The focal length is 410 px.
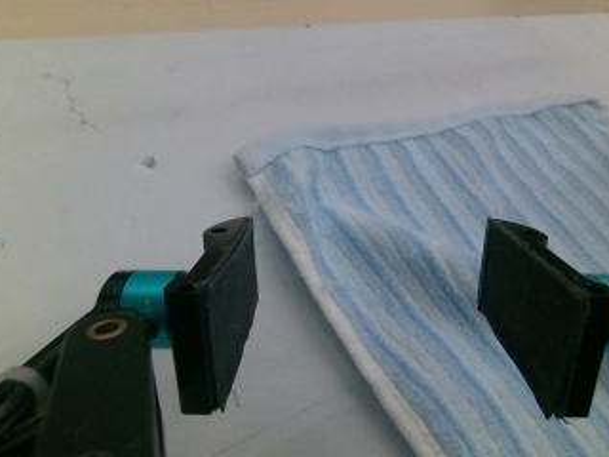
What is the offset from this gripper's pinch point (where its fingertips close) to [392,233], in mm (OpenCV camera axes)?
(22, -5, 66)

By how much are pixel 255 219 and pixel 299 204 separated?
0.021m

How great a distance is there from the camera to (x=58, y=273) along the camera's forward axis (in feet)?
0.469

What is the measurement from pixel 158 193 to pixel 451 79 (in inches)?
7.77

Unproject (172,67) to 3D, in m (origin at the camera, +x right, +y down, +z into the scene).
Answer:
(-0.067, -0.082, 0.215)

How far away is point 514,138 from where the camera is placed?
237mm

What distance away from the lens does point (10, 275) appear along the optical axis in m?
0.140

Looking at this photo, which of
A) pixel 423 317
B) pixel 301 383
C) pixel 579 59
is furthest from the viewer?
pixel 579 59

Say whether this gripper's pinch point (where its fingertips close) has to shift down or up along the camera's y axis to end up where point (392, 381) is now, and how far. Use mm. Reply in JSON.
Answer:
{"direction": "down", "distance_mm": 45}

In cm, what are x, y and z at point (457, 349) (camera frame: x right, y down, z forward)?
(5.8, 4.6, 15.2)

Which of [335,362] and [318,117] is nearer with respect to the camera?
[335,362]

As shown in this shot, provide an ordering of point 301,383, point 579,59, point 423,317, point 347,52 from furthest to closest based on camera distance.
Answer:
point 579,59 → point 347,52 → point 423,317 → point 301,383

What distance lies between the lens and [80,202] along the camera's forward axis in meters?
0.160

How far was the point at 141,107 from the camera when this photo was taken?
19.5cm

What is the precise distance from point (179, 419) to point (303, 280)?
0.062m

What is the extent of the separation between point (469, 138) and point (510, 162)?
0.027 meters

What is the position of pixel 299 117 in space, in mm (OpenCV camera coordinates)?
(-2, -57, 211)

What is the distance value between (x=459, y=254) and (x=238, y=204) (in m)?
0.098

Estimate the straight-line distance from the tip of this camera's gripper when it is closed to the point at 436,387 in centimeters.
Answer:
6.4

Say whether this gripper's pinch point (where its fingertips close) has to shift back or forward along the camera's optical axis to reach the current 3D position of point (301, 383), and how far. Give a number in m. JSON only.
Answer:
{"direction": "forward", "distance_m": 0.023}

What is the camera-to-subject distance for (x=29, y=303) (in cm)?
13.6

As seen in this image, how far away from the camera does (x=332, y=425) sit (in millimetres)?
129

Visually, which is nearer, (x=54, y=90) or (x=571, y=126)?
(x=54, y=90)

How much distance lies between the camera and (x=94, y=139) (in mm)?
179

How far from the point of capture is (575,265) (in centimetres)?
18.7

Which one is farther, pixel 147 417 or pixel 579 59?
pixel 579 59

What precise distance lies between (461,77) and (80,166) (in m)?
0.227
